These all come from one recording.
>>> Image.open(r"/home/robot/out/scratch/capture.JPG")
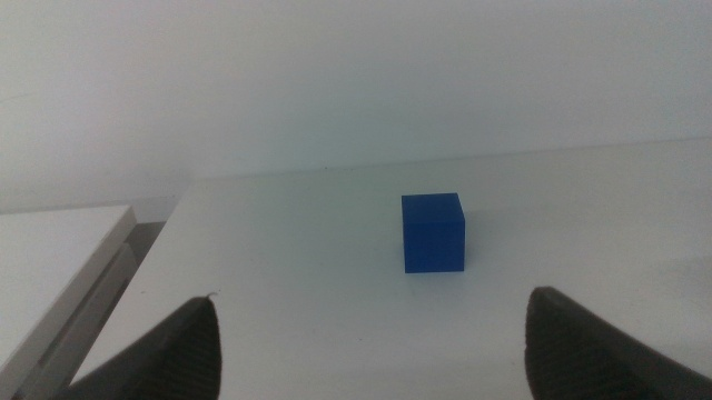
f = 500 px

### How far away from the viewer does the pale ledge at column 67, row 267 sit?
Approx. 49.2 cm.

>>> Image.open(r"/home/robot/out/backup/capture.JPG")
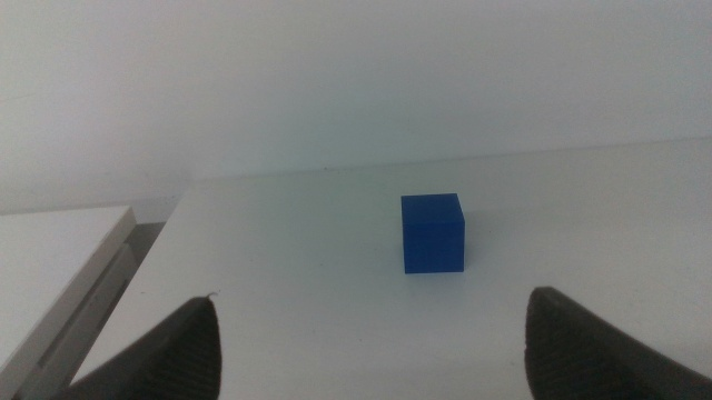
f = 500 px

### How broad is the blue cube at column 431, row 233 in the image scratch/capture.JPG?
Approx. 4.9 cm.

